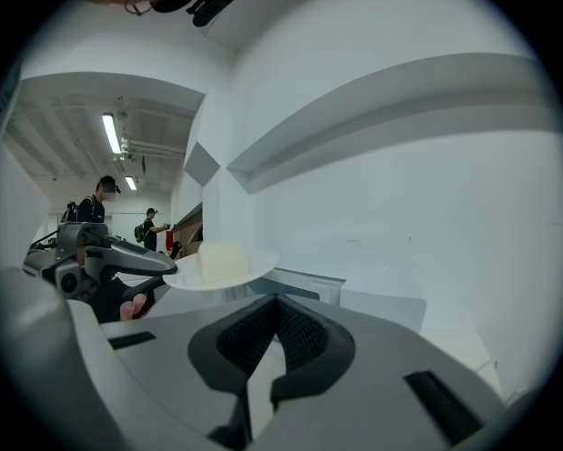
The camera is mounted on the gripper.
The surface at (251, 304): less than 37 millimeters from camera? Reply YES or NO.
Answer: NO
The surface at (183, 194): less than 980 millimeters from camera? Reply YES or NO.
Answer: NO
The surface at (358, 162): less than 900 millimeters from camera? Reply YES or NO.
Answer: YES
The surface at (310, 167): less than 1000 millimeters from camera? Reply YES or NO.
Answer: YES
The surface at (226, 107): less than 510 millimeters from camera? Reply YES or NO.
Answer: NO
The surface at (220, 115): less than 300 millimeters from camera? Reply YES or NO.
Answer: NO
